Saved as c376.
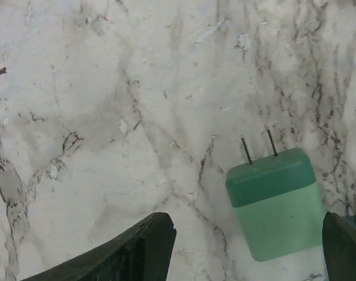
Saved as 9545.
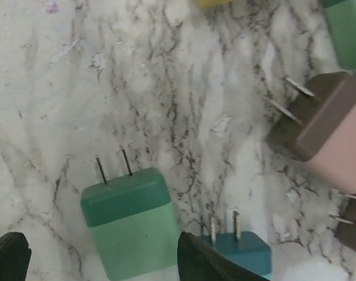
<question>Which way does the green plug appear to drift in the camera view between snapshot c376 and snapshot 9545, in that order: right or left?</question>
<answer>Left.</answer>
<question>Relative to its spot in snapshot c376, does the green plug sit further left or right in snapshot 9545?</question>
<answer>Left.</answer>
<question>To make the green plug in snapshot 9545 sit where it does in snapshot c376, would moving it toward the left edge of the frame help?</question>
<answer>No.</answer>
